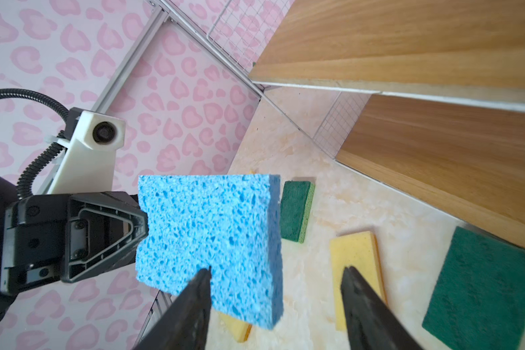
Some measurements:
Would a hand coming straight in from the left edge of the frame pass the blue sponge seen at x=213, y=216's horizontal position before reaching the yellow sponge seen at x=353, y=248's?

Yes

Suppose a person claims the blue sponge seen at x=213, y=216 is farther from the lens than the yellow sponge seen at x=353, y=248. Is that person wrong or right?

Wrong

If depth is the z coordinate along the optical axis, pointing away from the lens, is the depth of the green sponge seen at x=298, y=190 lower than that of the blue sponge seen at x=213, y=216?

No

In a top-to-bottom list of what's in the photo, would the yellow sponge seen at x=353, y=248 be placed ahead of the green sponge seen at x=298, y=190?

No

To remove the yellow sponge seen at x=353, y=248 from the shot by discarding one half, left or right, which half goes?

Right

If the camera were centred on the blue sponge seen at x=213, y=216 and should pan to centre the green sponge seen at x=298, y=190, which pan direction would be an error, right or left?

Left

